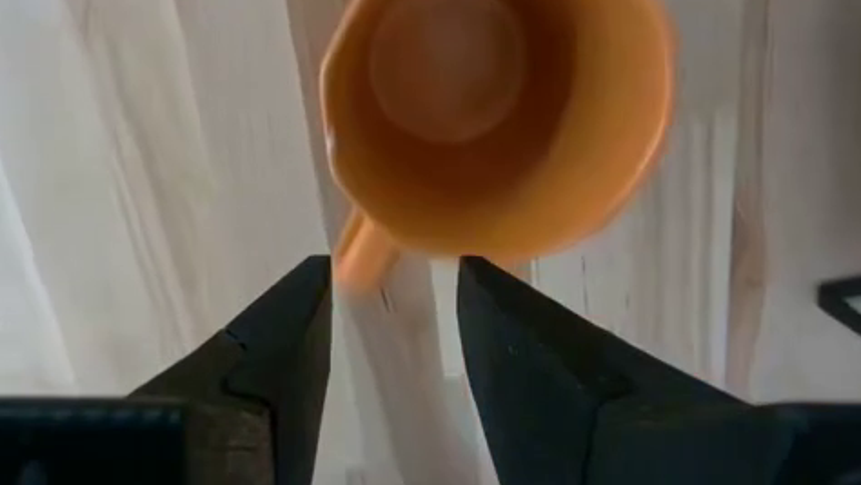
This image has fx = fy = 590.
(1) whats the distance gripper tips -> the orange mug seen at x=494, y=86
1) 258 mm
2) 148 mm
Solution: 2)
